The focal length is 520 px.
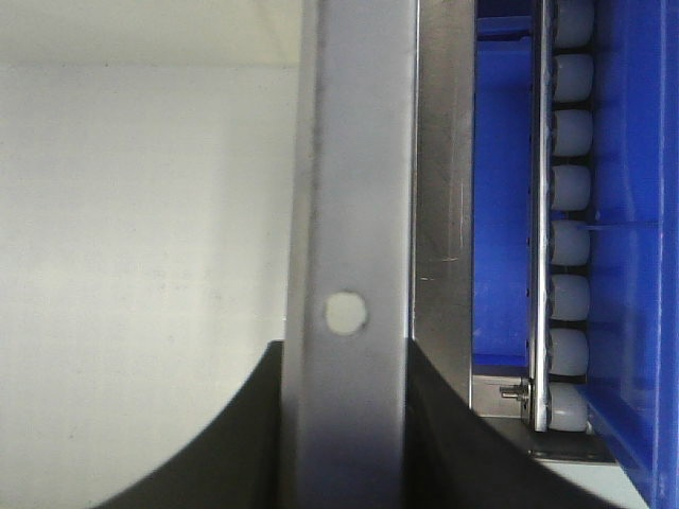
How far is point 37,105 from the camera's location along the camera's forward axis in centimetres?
30.8

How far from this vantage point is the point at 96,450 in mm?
290

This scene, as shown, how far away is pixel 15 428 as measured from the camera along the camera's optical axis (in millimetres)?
297

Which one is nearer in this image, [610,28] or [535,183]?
[610,28]

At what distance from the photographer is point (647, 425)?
0.711 ft

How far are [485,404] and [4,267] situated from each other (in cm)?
31.2

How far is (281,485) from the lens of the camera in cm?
6.4

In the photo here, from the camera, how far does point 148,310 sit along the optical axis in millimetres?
307

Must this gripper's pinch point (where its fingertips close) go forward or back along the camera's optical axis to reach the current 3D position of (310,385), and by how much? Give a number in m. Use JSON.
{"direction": "back", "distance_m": 0.041}

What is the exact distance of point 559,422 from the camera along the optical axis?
1.083ft

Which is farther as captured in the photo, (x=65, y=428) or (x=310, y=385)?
(x=65, y=428)

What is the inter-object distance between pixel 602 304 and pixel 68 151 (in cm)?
31.9

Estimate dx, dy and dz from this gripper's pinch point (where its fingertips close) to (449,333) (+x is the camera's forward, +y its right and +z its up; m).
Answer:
(0.203, 0.066, -0.029)

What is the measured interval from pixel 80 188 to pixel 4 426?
0.465 feet

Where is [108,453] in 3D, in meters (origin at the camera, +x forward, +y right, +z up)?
(0.290, -0.127, -0.118)

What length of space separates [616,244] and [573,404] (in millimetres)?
111

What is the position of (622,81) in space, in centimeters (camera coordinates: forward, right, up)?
(28.8, 15.2, 8.5)

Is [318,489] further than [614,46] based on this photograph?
No

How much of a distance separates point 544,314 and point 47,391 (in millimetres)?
301

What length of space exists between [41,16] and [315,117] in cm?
23.2

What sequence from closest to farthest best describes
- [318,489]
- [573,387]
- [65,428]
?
1. [318,489]
2. [65,428]
3. [573,387]

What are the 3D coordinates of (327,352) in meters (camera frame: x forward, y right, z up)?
(0.081, -0.002, -0.018)

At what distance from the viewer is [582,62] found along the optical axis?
0.343 metres

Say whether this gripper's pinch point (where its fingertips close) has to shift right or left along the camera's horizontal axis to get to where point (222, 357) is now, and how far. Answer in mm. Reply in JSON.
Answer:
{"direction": "left", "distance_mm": 66}

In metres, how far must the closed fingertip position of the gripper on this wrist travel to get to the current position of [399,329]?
0.040

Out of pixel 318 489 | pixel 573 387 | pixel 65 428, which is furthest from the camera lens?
pixel 573 387

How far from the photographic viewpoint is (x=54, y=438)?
0.292 metres
